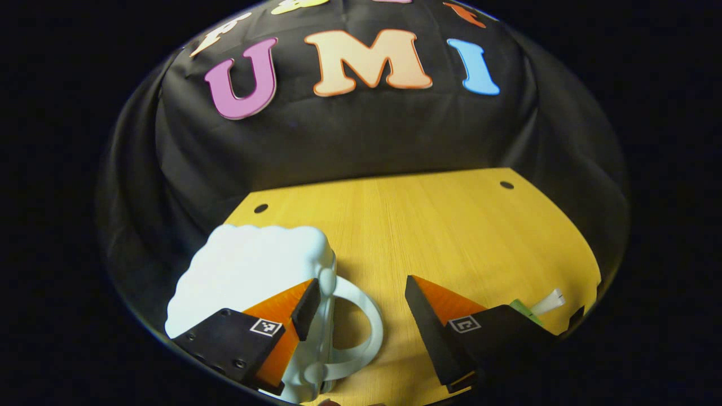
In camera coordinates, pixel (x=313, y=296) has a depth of 126 mm.
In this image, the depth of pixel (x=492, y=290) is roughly 246 mm.
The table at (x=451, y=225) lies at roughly 413 mm from the camera.
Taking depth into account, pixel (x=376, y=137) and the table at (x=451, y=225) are 370 mm apart.
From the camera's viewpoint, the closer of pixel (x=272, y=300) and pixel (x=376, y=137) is pixel (x=272, y=300).
